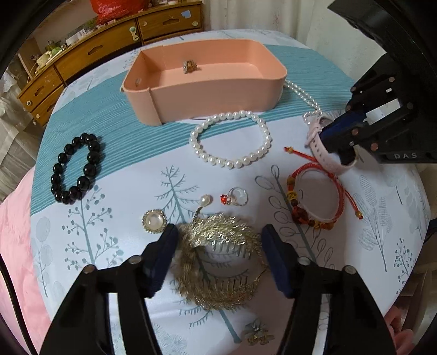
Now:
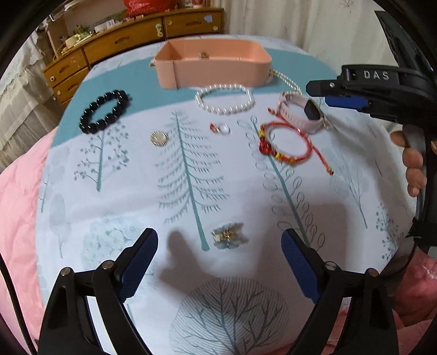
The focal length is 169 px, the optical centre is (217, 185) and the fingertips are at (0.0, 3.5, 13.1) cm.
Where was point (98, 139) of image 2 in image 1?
[77, 214]
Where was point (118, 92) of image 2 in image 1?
[87, 137]
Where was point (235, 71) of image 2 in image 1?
[239, 92]
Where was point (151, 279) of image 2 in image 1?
out of view
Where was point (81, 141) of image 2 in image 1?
[59, 212]
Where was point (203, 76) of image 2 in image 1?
[195, 102]
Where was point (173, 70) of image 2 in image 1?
[151, 100]
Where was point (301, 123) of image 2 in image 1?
[334, 165]
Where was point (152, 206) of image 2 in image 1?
[172, 312]
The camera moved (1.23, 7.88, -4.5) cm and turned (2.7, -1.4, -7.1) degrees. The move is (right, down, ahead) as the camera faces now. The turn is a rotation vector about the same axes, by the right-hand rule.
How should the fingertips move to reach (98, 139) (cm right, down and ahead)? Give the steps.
Match in image 1: (77, 214)
Lens distortion: too large to triangulate
Estimated depth ~ 17.6 cm
Right of the camera ~ -15.7 cm
Down from the camera ~ -6.0 cm
From the fingertips = (right, down, depth) - fingertips = (-15.7, -6.0, 17.6) - (0.0, 3.5, 13.1) = (-15.7, -9.5, 4.5) cm
Between the fingers? no
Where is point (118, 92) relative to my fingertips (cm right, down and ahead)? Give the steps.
Match in image 1: (87, 137)
Lens distortion: too large to triangulate
Estimated depth ~ 20.2 cm
Right of the camera ~ -15.7 cm
Down from the camera ~ -14.7 cm
From the fingertips = (right, down, depth) - fingertips = (-15.7, -14.7, 20.2) - (0.0, 3.5, 13.1) = (-15.7, -18.2, 7.1) cm
Between the fingers? no
